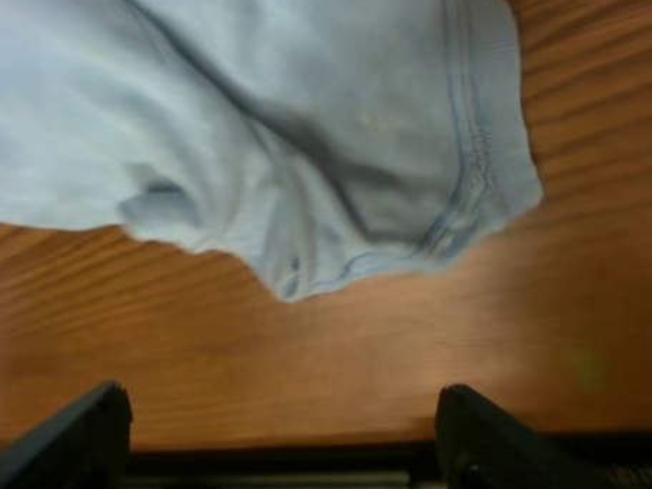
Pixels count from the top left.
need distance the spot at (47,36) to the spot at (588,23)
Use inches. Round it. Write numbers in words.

Seven inches

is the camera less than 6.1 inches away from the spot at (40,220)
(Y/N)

N

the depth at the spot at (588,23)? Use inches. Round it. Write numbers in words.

Six inches

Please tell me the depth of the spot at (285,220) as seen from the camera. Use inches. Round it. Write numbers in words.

Seven inches

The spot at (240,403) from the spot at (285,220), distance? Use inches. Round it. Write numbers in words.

Six inches

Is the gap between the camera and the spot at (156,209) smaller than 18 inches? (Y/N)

Y

